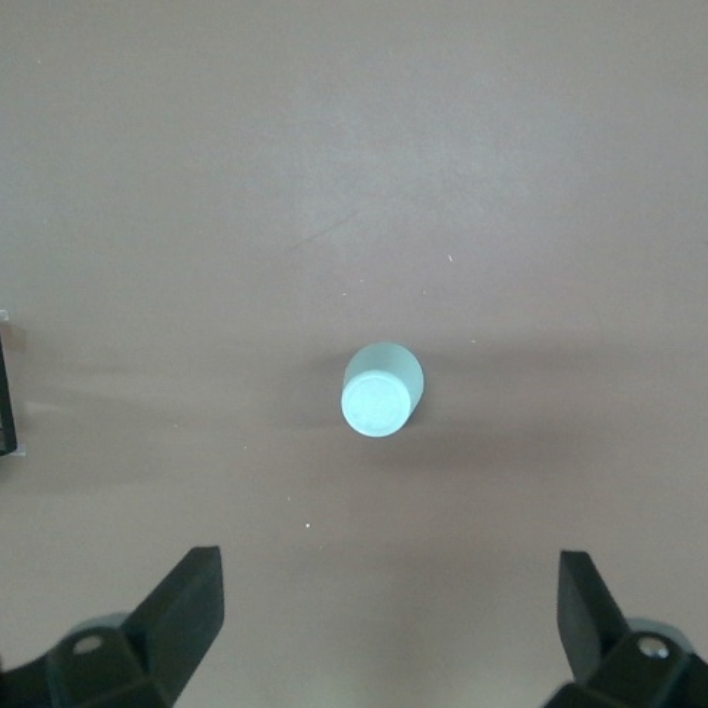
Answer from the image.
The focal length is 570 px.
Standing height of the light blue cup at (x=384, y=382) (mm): 87
